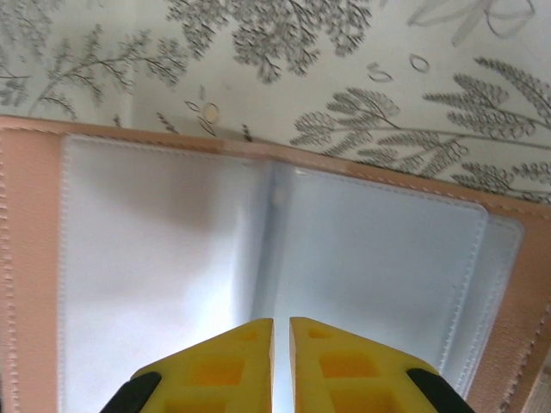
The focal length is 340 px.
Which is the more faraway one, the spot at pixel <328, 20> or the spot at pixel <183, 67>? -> The spot at pixel <183, 67>
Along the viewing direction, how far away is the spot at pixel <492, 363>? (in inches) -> 3.5 inches
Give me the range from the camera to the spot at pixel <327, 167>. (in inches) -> 4.1 inches
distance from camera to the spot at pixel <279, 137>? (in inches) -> 4.4 inches
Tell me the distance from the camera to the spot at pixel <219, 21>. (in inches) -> 4.6 inches
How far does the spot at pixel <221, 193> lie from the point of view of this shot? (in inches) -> 4.4 inches
